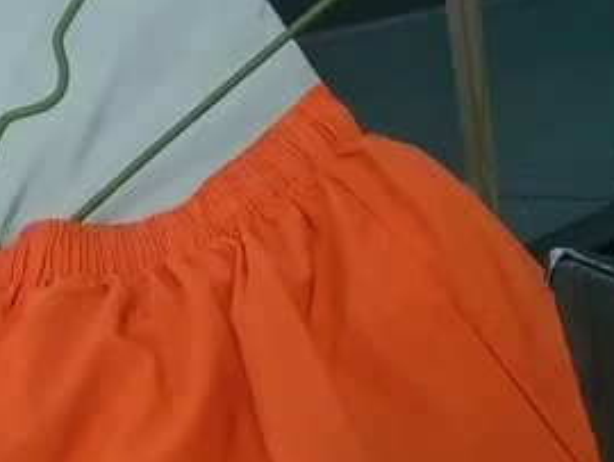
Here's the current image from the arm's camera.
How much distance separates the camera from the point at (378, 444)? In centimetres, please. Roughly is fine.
25 cm
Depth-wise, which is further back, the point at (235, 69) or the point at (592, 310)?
The point at (235, 69)
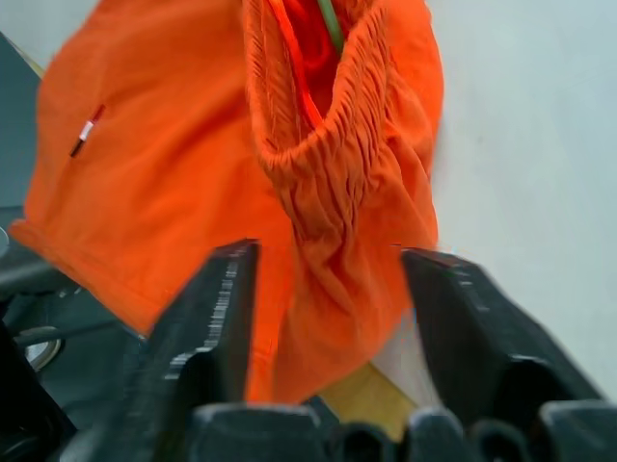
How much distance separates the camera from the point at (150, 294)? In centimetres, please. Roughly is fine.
19 cm
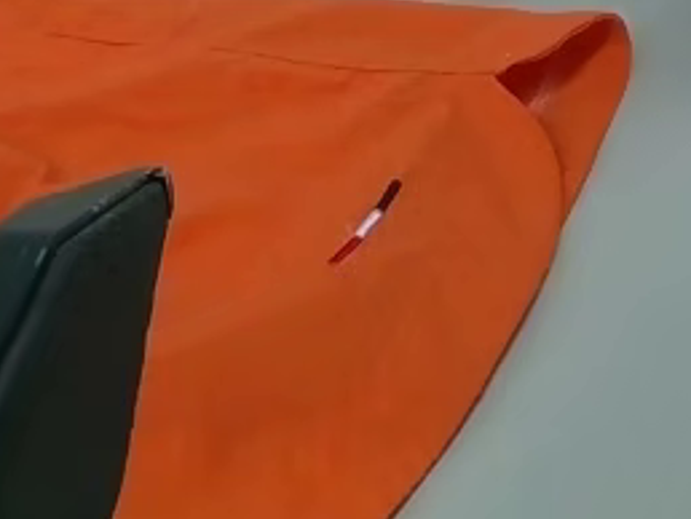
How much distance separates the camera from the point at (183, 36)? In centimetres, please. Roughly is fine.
39 cm
